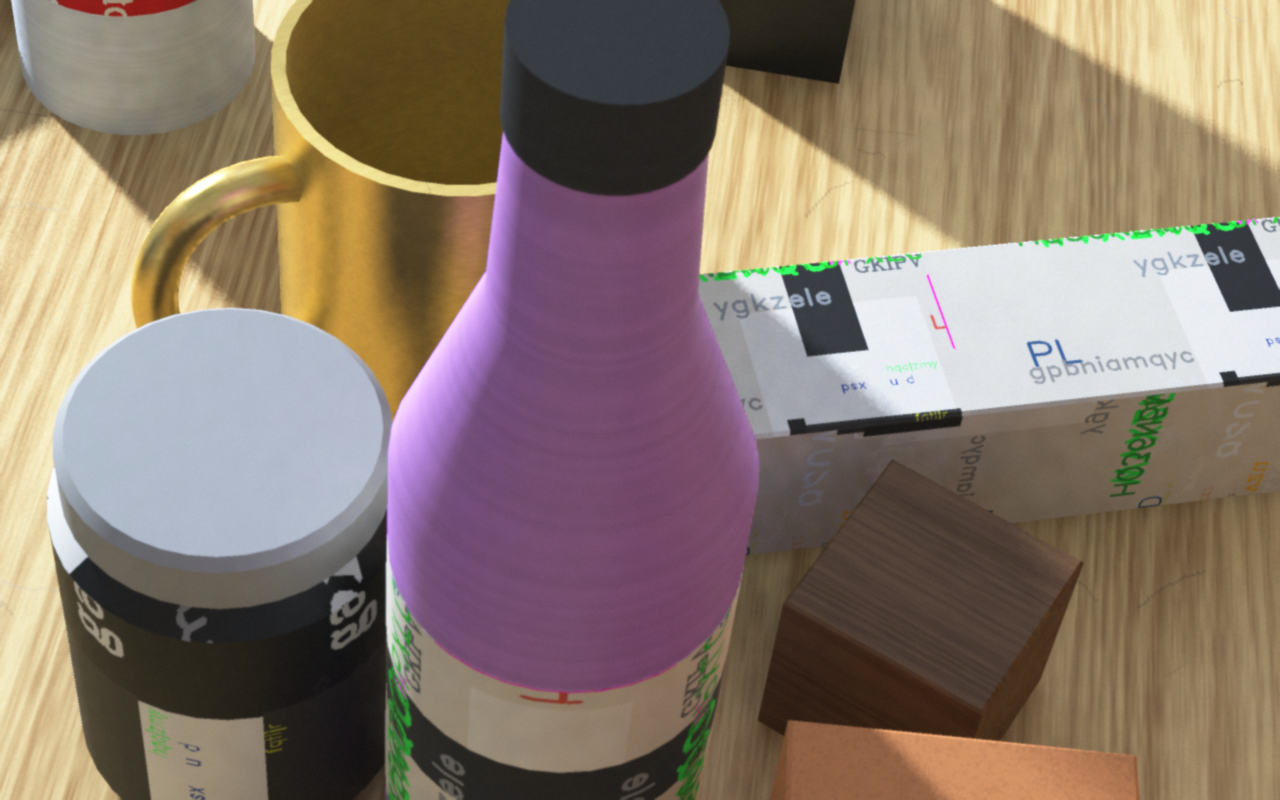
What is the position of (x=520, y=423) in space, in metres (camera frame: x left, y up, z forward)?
(0.018, -0.003, 0.374)

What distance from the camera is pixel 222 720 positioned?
47.2 cm

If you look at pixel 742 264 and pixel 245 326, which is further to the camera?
pixel 742 264

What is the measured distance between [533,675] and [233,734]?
0.096 meters

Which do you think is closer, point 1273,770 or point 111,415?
point 111,415

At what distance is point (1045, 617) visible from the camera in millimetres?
510

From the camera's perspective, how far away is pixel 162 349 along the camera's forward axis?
46.8 cm

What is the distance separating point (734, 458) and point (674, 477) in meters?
0.016

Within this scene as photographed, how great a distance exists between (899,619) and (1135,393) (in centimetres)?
8.5

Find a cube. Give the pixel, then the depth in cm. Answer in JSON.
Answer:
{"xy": [919, 618], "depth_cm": 50.6}

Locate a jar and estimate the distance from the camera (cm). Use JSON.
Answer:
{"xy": [226, 559], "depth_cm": 44.0}

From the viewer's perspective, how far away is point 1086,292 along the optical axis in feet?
1.865

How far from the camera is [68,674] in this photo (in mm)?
535

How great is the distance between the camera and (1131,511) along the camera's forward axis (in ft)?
1.923

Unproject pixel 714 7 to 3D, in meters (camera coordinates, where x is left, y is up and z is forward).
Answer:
(-0.010, 0.053, 0.340)

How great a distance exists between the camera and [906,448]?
549mm

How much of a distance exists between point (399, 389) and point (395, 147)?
0.070 meters

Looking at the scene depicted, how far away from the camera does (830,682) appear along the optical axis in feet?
1.692

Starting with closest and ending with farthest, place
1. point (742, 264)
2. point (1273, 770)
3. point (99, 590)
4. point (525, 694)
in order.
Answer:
point (525, 694) → point (99, 590) → point (1273, 770) → point (742, 264)
